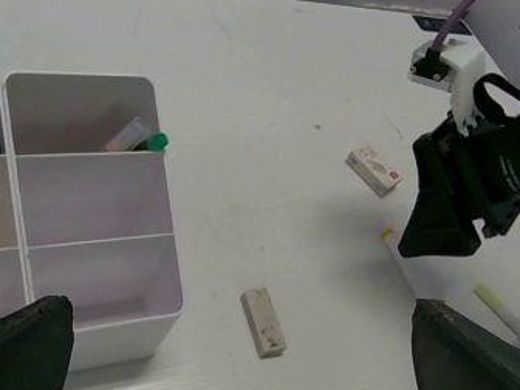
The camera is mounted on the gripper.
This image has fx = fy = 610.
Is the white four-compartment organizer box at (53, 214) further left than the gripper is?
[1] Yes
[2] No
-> 1
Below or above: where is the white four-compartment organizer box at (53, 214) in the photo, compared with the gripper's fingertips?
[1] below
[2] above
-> 2
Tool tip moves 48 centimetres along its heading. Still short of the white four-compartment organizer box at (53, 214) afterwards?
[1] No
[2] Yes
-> 1
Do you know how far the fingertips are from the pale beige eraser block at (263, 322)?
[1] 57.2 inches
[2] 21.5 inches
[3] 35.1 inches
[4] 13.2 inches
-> 4
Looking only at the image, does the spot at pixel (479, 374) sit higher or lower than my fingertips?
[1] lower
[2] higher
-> 1
